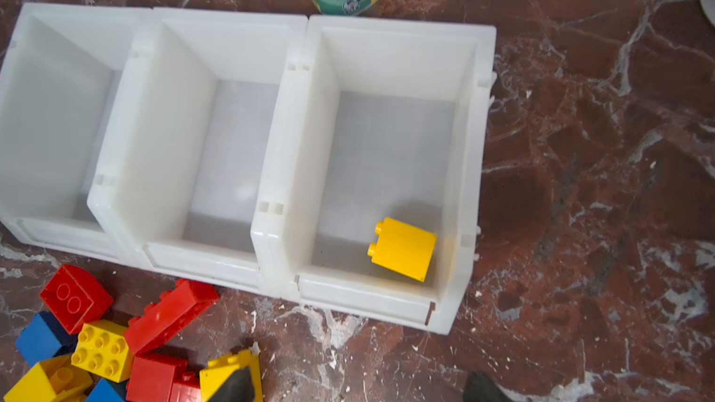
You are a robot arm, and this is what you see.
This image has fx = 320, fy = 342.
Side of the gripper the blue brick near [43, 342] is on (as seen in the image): left
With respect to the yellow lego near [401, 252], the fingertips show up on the left side of the frame.
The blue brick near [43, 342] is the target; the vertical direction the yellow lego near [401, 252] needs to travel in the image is down.
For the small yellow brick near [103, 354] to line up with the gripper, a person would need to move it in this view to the right.
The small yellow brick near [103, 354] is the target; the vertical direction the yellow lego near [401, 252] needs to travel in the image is down.
